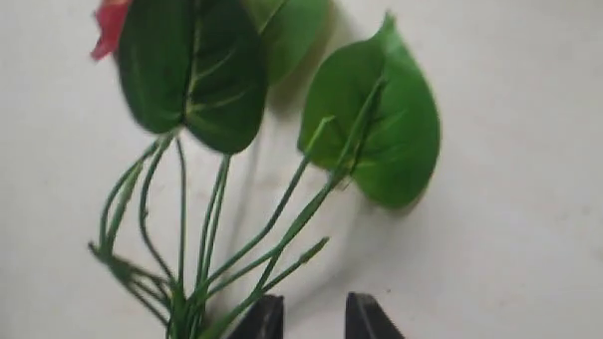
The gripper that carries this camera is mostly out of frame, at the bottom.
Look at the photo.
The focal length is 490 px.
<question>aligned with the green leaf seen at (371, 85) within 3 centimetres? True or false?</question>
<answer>False.</answer>
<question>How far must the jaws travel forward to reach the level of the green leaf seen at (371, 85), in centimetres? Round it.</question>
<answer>16 centimetres.</answer>
